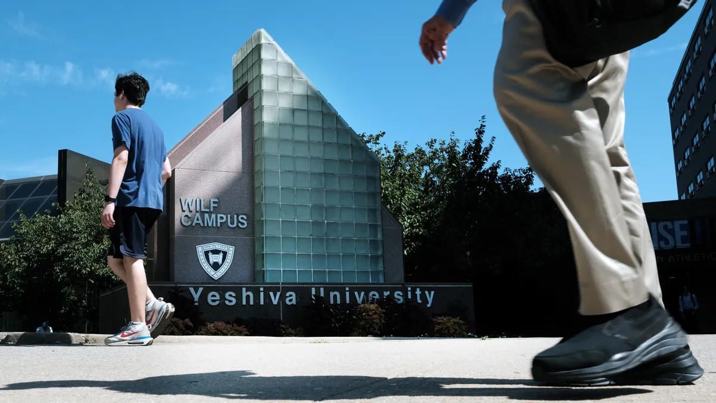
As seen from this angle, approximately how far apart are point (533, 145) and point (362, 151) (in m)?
17.4

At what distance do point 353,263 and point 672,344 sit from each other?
16.8 metres

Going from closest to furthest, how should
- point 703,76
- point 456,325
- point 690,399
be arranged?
point 690,399, point 456,325, point 703,76

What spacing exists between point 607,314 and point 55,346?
5152 mm

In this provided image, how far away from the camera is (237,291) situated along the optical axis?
1625 centimetres

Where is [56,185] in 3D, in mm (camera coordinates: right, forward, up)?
(-17962, 39938, 959)

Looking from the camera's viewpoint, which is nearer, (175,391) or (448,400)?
(448,400)

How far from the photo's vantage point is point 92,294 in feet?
96.5

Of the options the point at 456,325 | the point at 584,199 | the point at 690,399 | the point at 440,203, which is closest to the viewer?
the point at 690,399

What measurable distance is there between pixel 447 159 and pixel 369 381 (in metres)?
32.5

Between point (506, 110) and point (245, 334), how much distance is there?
44.9 feet

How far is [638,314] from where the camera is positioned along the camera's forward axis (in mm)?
1780

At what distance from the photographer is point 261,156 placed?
719 inches

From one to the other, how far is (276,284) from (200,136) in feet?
17.5

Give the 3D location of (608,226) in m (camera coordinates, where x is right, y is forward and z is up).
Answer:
(0.67, 1.80, -0.07)

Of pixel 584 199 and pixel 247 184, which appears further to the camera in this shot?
pixel 247 184

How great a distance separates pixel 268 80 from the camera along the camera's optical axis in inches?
728

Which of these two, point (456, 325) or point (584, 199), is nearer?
point (584, 199)

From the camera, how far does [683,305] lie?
2198 centimetres

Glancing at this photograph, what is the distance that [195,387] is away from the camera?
2074 mm

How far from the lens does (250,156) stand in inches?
739

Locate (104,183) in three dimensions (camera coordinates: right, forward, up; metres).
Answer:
(-12.84, 34.00, 0.91)

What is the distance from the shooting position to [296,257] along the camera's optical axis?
17.9m
